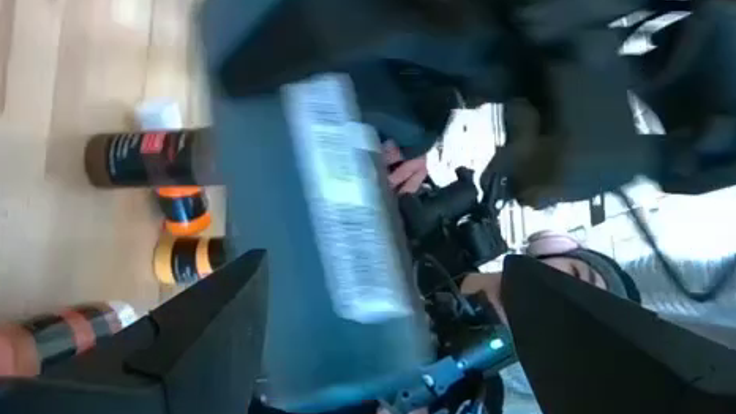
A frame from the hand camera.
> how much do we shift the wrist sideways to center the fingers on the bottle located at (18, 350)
Left: 13.1 centimetres
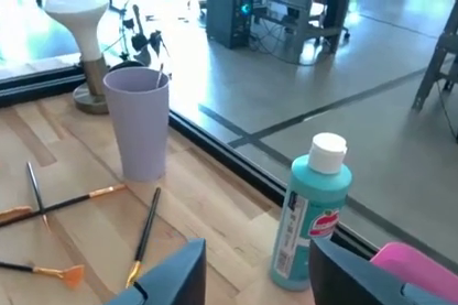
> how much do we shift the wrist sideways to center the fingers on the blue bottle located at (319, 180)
Right: 5.9 centimetres
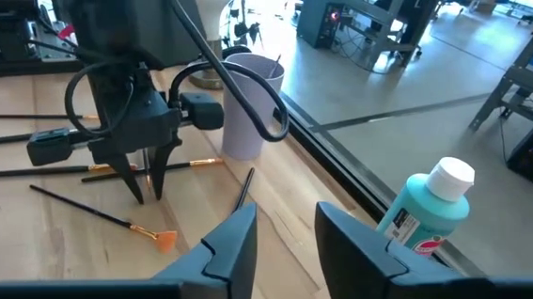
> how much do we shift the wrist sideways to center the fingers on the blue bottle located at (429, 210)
Right: 11.4 centimetres
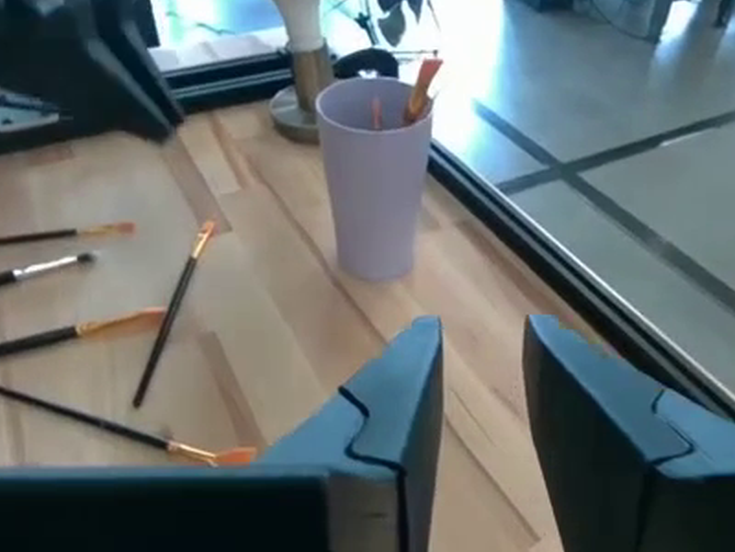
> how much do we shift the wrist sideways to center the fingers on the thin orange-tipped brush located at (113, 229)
Left: 26.8 centimetres
